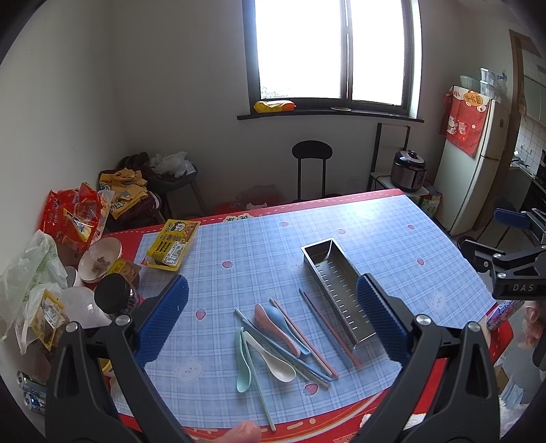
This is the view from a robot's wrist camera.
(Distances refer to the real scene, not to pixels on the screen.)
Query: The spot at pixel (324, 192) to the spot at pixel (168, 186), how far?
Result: 938 mm.
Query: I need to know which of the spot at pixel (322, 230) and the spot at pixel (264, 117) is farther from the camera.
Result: The spot at pixel (264, 117).
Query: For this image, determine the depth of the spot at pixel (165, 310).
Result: 84 mm.
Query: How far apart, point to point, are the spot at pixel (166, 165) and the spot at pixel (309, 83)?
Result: 1076 mm.
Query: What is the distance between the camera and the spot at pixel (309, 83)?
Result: 1228 mm.
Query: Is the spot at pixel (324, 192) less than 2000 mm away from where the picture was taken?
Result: Yep.
